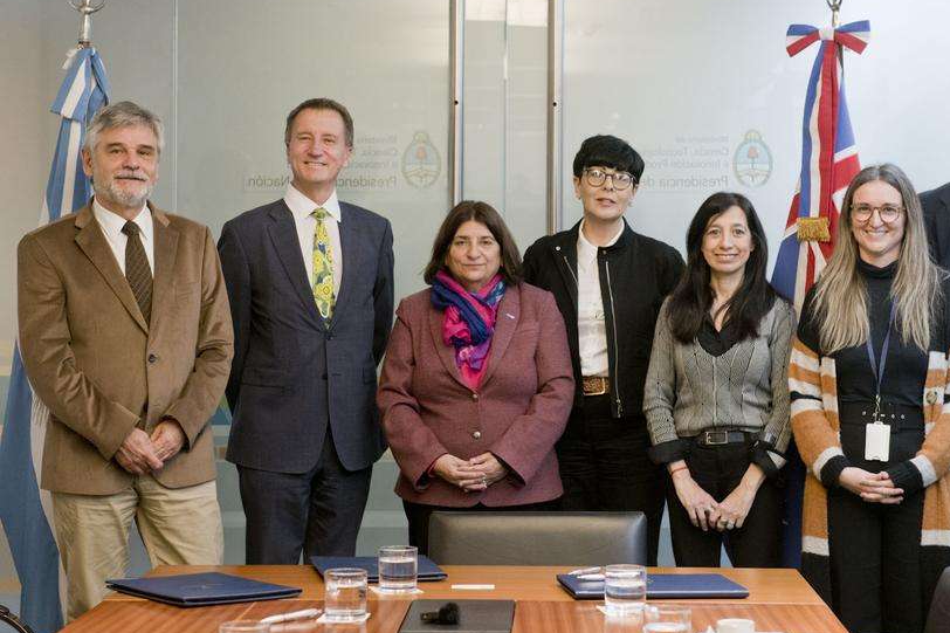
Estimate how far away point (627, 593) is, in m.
2.59
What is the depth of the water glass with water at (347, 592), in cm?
255.7
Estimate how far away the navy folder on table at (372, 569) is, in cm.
297.7
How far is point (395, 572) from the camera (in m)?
2.79
